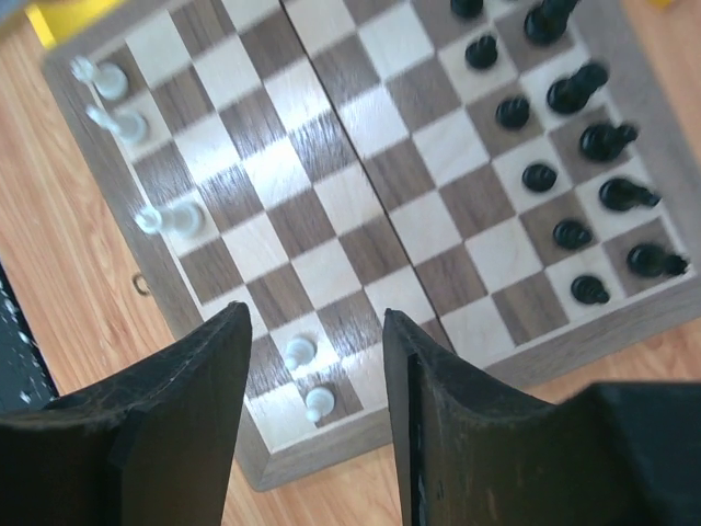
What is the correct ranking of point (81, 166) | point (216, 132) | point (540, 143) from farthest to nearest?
point (81, 166) > point (216, 132) > point (540, 143)

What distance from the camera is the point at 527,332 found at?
0.25m

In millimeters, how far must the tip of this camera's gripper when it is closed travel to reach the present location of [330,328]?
113

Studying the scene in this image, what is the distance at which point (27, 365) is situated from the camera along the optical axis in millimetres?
318

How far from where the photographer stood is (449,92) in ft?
0.79

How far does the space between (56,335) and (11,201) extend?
9.6cm

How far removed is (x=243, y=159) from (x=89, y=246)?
130 mm

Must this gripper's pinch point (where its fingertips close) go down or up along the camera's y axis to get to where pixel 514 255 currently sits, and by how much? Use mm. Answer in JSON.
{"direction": "up", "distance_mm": 21}

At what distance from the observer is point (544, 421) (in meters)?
0.04

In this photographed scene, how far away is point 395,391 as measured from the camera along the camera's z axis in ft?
0.38

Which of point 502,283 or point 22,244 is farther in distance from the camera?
point 22,244

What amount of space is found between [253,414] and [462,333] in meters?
0.13

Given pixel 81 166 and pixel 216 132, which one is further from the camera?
pixel 81 166

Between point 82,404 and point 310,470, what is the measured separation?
8.85 inches

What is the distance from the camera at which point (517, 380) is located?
0.818 ft

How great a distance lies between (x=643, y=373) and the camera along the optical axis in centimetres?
26.5

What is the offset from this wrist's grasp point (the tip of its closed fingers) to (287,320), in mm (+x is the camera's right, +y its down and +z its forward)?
(-24, 15, 114)

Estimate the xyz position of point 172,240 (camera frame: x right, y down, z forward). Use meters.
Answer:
(-0.103, -0.013, 0.268)

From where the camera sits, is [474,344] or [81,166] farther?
[81,166]

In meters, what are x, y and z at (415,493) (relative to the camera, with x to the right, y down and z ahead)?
(0.012, 0.044, 0.090)

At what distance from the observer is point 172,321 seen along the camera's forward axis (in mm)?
273

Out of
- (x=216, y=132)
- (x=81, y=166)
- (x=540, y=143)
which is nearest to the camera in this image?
(x=540, y=143)

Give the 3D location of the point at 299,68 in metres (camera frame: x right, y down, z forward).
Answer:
(-0.027, -0.103, 0.248)

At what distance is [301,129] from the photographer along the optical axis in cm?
25.1

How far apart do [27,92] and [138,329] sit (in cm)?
17.1

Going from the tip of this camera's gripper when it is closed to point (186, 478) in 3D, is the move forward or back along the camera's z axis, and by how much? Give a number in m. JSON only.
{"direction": "back", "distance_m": 0.063}
